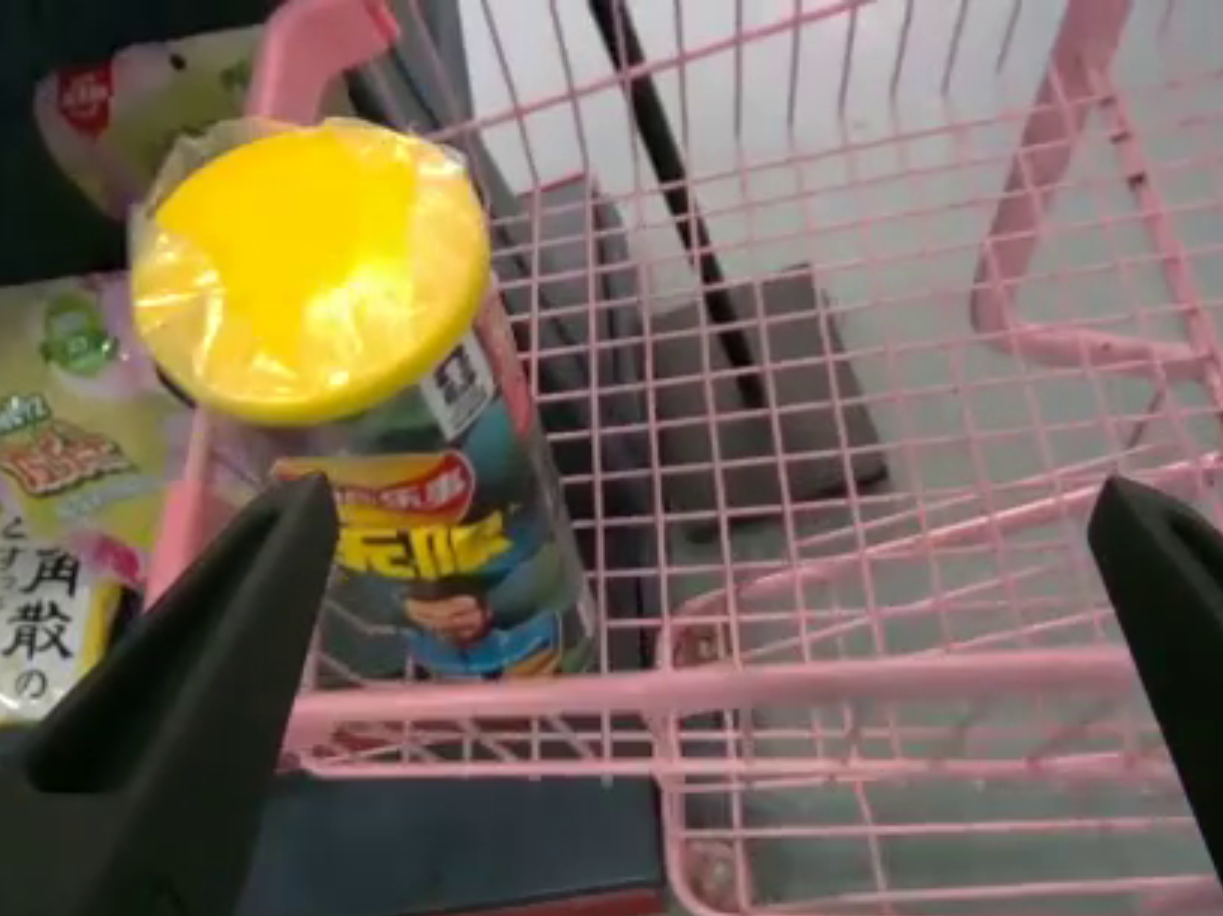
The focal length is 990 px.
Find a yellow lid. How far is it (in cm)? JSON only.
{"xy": [314, 253], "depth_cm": 19.2}
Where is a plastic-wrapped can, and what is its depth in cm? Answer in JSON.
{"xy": [320, 316], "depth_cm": 18.7}
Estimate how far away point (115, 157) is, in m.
0.497
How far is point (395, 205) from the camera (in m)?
0.196
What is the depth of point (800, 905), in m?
0.819
